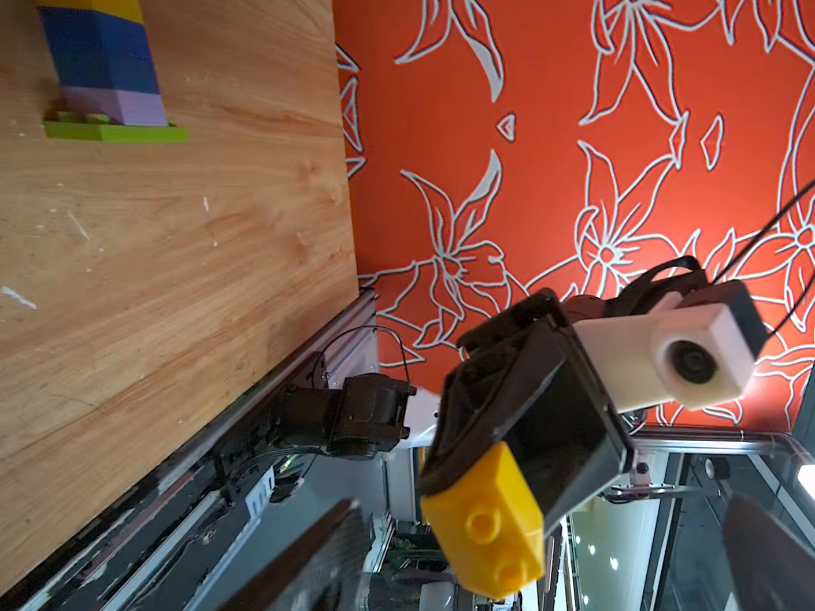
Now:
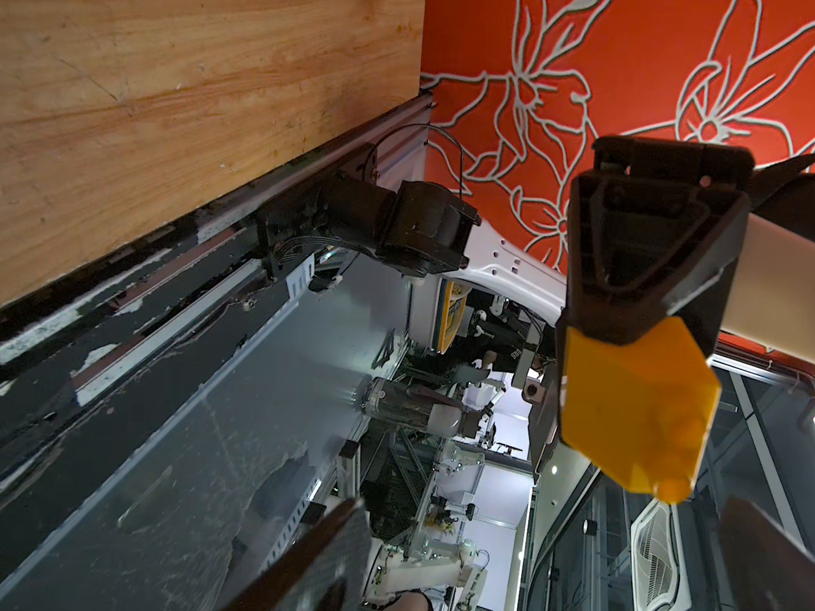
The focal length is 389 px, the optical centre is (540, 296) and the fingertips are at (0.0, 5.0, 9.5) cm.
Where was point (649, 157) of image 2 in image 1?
[486, 333]
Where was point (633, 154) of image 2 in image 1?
[473, 340]
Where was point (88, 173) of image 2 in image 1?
[67, 469]
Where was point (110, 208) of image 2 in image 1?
[83, 491]
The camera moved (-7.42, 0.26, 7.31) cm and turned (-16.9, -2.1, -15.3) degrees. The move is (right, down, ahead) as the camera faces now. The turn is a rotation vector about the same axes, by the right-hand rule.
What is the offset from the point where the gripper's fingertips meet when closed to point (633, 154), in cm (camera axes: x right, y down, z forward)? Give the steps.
In image 1: (473, 340)
Lens distortion: small
Without the rotation = (473, 340) rotated by (16.9, 2.1, 15.3) degrees = (493, 208)
Shift in x = 493 - 633 = -140 px
Pixels from centre = 493 - 540 = -47 px
Depth = (focal length * move right - pixels from centre * move ahead) / shift = (389 * (-7.42) - (-47) * 7.31) / (-140) = (-2886.38 - (-343.57)) / (-140) = -2542.81 / (-140) = 18.2 cm
Right of the camera ≈ 4.3 cm
Down from the camera ≈ -6.2 cm
Offset = (right, down, depth) - fingertips = (4.3, -6.2, 18.2) - (0.0, 5.0, 9.5) = (4.3, -11.2, 8.7) cm
If I closed now, would that point be between the fingertips? no
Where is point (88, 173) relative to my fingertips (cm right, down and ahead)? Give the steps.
In image 1: (67, 469)
Lens distortion: small, but non-square pixels can throw off triangulation
Estimated depth ≈ 19.1 cm
Right of the camera ≈ -22.3 cm
Down from the camera ≈ -5.7 cm
Offset = (right, down, depth) - fingertips = (-22.3, -5.7, 19.1) - (0.0, 5.0, 9.5) = (-22.3, -10.7, 9.6) cm
If I closed now, would that point be between the fingertips? no
